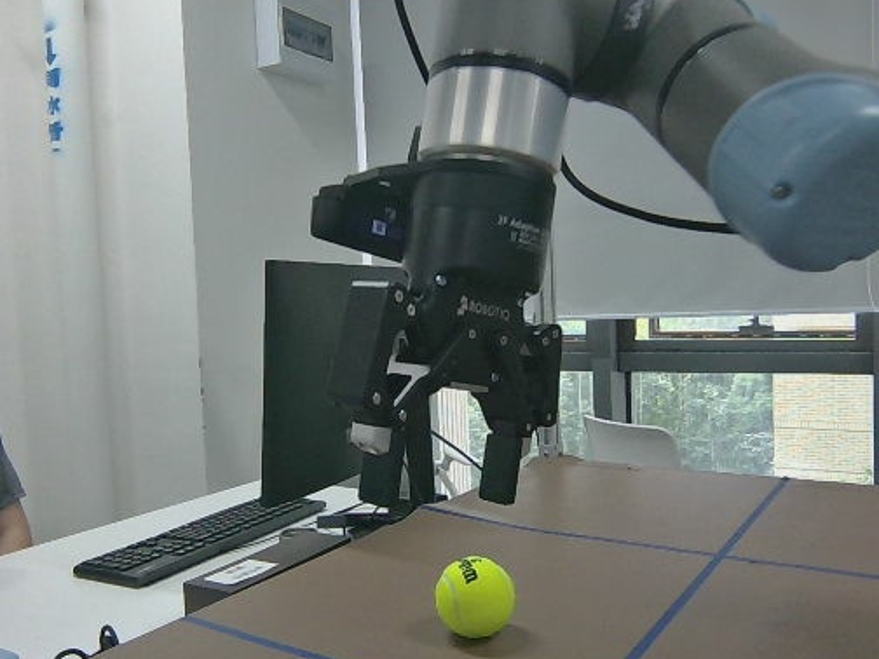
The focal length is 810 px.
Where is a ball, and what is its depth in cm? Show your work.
Pixel: (475, 593)
Edges: (435, 597), (515, 597)
Size in the image = 515 - 435 = 80 px
Physical size ~ 6.8 cm
Depth = focal length * physical size / size in the image = 810 * 6.8 / 80 = 68.8 cm
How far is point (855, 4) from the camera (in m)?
2.142
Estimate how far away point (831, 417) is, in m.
2.489
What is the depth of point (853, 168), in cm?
34.9
